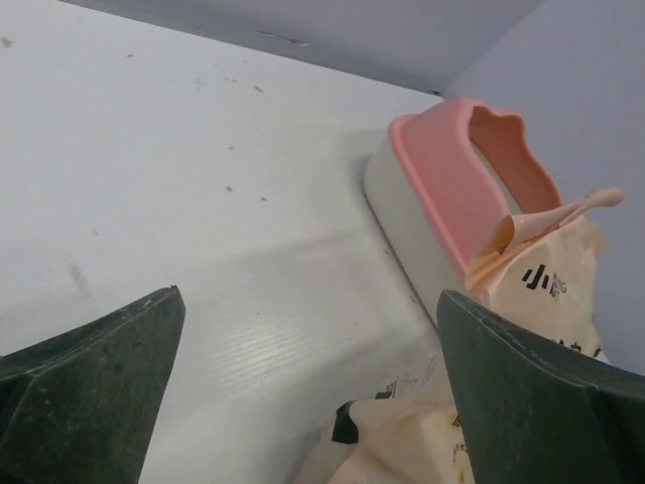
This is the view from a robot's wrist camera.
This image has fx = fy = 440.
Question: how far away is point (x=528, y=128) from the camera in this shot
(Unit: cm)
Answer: Point (x=528, y=128) sits about 91 cm away.

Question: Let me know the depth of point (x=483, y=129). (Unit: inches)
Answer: The camera is 25 in from point (x=483, y=129).

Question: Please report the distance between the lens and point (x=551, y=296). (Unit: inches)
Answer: 9 in from the camera.

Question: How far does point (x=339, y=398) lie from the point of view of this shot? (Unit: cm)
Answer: Approximately 37 cm.

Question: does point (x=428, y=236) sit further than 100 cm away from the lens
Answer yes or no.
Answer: No

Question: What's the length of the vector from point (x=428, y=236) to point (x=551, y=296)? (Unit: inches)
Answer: Roughly 10 in in a straight line.

